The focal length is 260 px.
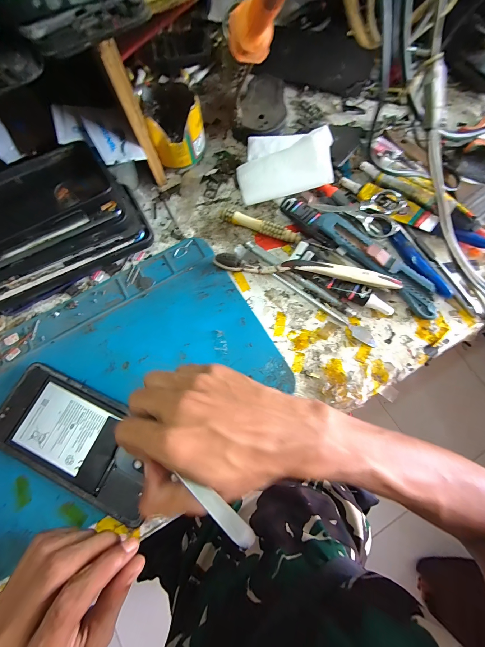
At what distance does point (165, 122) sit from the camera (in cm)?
28.6

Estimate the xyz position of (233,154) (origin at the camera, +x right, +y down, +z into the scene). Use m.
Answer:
(-0.011, -0.208, 0.322)

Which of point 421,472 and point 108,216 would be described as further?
point 108,216

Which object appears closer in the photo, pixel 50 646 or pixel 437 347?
pixel 50 646

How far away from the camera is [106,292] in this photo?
27.3cm

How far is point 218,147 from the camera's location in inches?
12.87

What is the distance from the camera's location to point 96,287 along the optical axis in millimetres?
278

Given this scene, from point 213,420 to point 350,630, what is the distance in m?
0.173

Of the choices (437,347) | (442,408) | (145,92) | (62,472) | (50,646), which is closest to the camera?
(50,646)

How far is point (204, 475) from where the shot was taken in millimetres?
151

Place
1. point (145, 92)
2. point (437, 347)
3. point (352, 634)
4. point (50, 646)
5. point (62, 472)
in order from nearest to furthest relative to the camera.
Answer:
point (50, 646) → point (352, 634) → point (62, 472) → point (437, 347) → point (145, 92)

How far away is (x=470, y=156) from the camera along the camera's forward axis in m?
0.297

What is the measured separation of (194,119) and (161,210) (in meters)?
0.098

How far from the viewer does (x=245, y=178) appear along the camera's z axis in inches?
11.22

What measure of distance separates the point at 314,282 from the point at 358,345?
0.243 feet

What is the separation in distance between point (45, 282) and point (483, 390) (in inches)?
59.59

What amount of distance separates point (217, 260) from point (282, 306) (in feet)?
0.270

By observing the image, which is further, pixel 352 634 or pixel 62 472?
pixel 62 472

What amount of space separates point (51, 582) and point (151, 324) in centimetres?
18.6

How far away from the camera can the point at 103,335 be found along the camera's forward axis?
261mm

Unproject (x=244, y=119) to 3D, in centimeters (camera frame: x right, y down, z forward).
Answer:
(0.2, -23.8, 30.6)

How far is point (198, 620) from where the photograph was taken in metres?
0.267

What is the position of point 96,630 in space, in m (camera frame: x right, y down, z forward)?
(-0.094, 0.196, 0.168)
